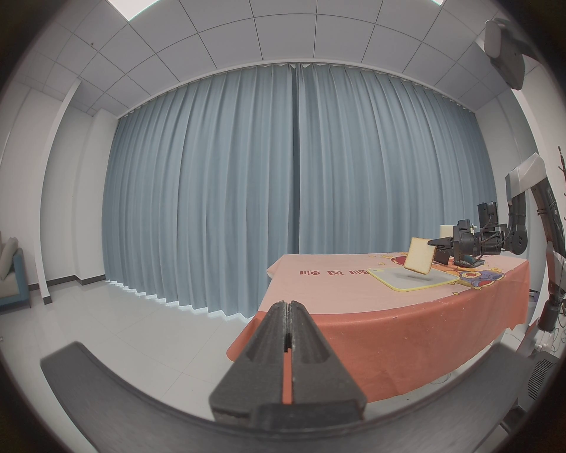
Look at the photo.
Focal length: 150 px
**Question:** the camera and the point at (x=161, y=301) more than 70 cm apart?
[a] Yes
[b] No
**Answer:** [a] Yes

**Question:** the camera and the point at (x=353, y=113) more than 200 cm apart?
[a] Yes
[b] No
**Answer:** [b] No

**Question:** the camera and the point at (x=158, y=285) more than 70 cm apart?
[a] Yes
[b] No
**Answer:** [a] Yes

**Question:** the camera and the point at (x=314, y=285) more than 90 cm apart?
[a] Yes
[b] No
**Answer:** [b] No

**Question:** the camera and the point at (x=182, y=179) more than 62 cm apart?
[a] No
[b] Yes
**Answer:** [b] Yes

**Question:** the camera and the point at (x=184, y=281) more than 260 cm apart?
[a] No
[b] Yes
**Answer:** [a] No

